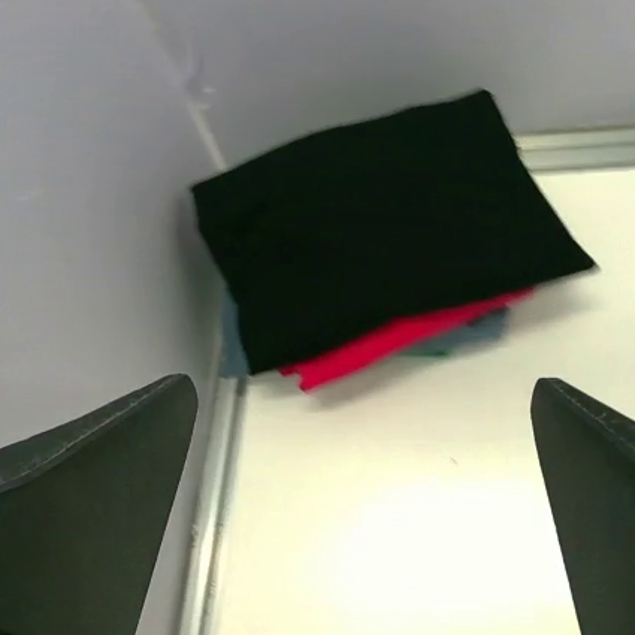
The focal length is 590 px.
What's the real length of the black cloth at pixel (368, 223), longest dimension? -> roughly 28.0 cm
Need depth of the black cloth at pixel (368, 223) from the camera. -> roughly 50.6 cm
